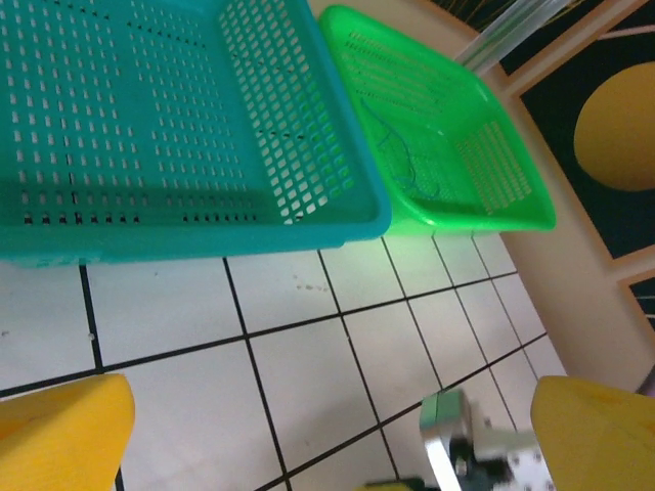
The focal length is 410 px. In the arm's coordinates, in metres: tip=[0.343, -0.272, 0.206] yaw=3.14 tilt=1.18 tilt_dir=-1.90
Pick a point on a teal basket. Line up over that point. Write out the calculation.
Teal basket: pixel (176, 128)
Where the gripper would land: (112, 467)
Gap right in the image ≈ -0.023 m (measured parallel to the ground, though from here the point appears right of the landing spot)
Gap up in the image ≈ 0.252 m
Image right, in the arm's axes = (cos(yaw), sin(yaw)) = (cos(3.14), sin(3.14)) = (-1.000, 0.002)
Image up, in the arm's axes = (-sin(yaw), cos(yaw)) = (-0.002, -1.000)
Move = gap right × image right + gap up × image up = -0.023 × (-1.000, 0.002) + 0.252 × (-0.002, -1.000) = (0.022, -0.252) m
New position = tip + move = (0.343, -0.272) + (0.022, -0.252) = (0.365, -0.524) m
Length of the move = √(0.022² + (-0.252)²) = 0.253 m
Already lined up (within 0.02 m)? 0.253 ≥ 0.02, so no
